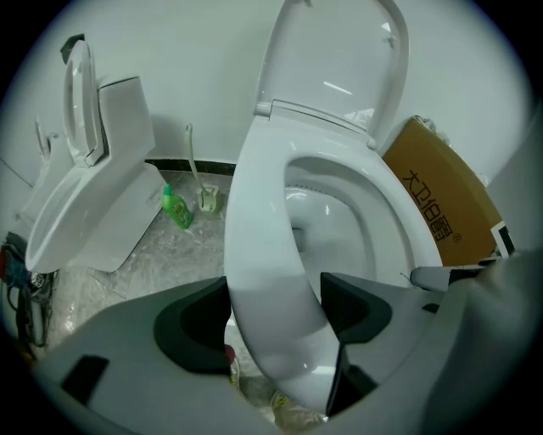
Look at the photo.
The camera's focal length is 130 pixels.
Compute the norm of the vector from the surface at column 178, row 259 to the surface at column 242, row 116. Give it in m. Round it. 0.69 metres
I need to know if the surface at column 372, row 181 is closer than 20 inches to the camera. yes
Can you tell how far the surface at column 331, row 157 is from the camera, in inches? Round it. 9 inches
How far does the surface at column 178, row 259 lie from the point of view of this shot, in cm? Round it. 46 centimetres
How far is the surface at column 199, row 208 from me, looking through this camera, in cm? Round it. 56 centimetres
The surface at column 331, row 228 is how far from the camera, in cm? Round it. 37 centimetres
